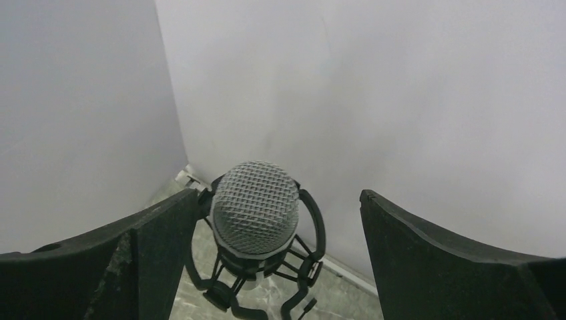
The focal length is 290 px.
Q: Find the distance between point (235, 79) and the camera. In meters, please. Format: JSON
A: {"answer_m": 0.318}
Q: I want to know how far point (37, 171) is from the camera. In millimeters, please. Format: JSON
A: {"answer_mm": 272}
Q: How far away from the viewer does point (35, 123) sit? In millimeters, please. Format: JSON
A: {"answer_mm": 248}
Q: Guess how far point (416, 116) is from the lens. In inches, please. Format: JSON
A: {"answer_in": 9.6}
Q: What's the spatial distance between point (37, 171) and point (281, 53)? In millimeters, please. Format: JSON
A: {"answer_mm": 257}
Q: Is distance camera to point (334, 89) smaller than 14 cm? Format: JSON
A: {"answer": false}
